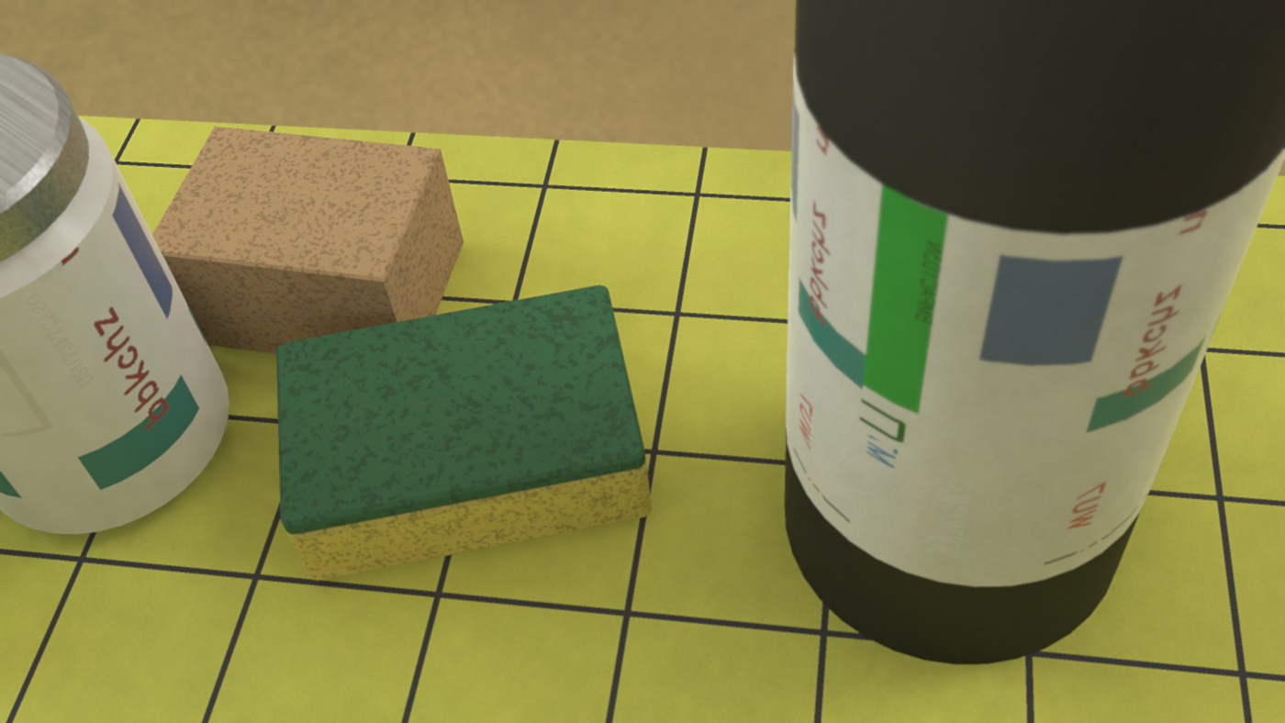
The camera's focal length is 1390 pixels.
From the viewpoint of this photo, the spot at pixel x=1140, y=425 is 272 mm away.
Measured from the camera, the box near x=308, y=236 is 390 mm away.
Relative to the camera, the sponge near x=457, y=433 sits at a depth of 359 mm.
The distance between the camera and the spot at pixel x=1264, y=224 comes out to 424 mm.
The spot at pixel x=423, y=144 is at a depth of 472 mm.
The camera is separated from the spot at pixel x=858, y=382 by 275 mm.
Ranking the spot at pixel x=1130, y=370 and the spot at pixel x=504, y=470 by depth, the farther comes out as the spot at pixel x=504, y=470.
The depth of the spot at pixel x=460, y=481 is 350 mm.
